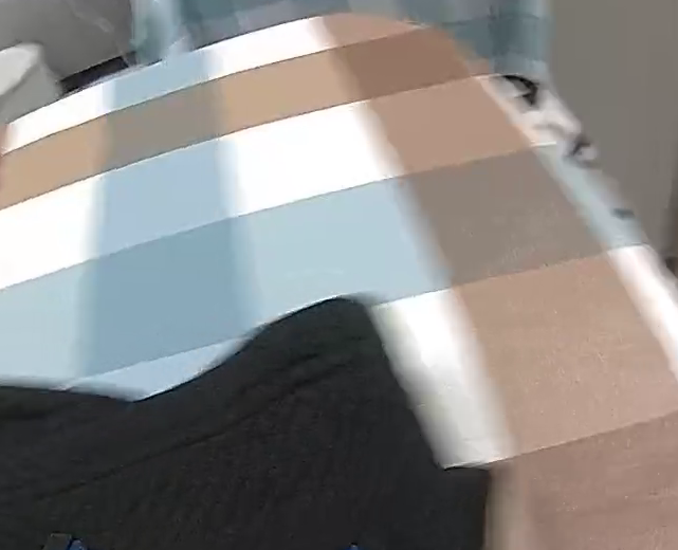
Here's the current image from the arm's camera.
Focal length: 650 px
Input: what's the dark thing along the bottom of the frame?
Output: a piece of black or charcoal fabric
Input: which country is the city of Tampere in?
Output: Finland
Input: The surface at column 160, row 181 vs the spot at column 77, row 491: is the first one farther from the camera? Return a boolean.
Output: true
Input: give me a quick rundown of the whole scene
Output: A surface covered in blue, white and brown checked fabric fills most of the view, with a rounded far end. Dark cloth covers the lower left, and the background is plain grey with a pale object at the upper left. The image is a bit blurry.
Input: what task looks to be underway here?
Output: It looks like cloth is being handled on an ironing board or similar padded surface, though the exact step isn't clear.
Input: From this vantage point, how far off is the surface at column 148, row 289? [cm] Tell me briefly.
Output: Looks like 24.1 centimeters.
